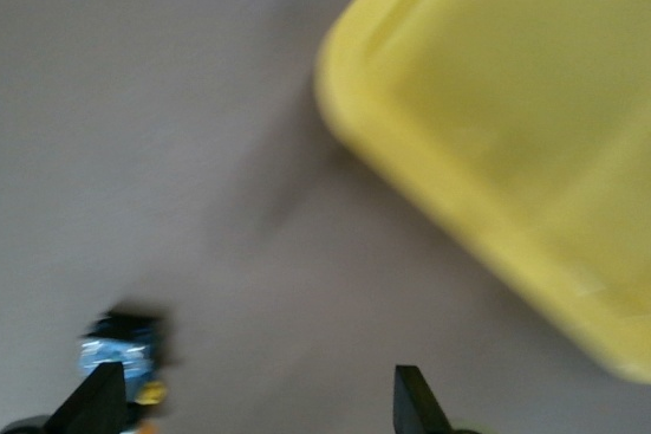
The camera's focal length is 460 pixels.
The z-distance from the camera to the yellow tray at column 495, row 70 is 22 centimetres.
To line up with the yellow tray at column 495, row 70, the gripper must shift right.
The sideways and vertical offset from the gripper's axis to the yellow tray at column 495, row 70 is 11 centimetres right and 12 centimetres up.
